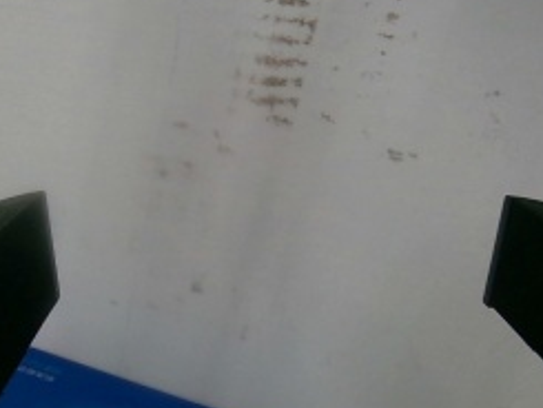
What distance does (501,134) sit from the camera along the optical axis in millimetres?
270

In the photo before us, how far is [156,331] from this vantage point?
1.013ft

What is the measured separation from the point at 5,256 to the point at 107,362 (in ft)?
0.878

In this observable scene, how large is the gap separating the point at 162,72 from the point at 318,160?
0.346 feet

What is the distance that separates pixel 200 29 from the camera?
0.273 m

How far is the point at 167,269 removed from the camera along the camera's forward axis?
30.0 centimetres

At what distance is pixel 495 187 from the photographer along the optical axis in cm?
27.5

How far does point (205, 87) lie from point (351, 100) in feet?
0.276

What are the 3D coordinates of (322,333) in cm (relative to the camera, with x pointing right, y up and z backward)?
(3.0, -7.9, -29.8)

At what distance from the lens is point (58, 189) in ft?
0.980

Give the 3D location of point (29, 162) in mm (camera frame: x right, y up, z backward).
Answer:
(-158, 27, -298)

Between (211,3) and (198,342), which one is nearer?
(211,3)

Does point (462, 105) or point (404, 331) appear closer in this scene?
point (462, 105)

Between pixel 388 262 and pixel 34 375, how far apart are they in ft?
0.758

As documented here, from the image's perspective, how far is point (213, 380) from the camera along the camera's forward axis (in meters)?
0.310

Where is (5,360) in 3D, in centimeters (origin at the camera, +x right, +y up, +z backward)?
(-4.5, -2.7, -7.8)

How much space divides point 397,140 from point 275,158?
6.8 centimetres

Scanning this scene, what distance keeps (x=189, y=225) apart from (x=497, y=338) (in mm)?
190

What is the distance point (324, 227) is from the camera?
0.287 metres

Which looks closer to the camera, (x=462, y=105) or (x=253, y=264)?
(x=462, y=105)

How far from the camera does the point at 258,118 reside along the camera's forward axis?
279mm
